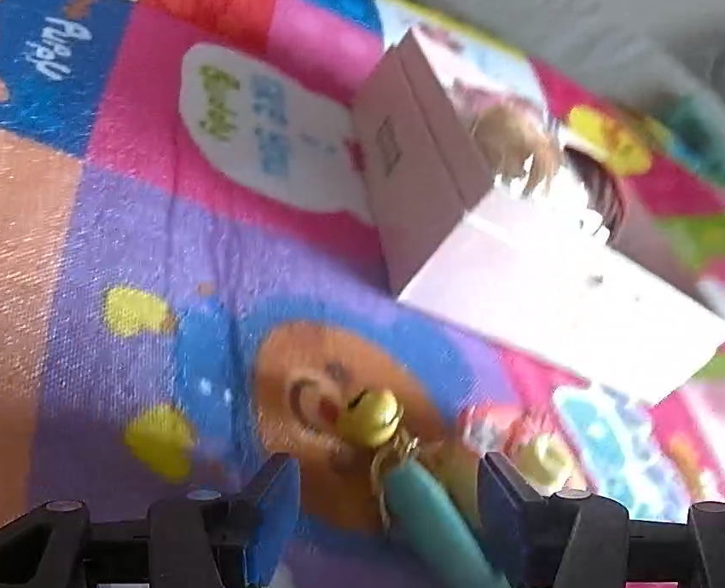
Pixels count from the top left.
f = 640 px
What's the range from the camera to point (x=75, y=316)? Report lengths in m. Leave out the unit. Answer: 0.168
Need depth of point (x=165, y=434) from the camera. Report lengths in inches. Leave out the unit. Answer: 6.3
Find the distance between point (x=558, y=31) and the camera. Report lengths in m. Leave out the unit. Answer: 1.246
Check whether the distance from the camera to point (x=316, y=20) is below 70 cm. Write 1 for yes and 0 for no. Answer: 1
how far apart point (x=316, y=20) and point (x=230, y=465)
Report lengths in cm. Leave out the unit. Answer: 38.3
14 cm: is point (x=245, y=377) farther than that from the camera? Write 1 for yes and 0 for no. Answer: 1
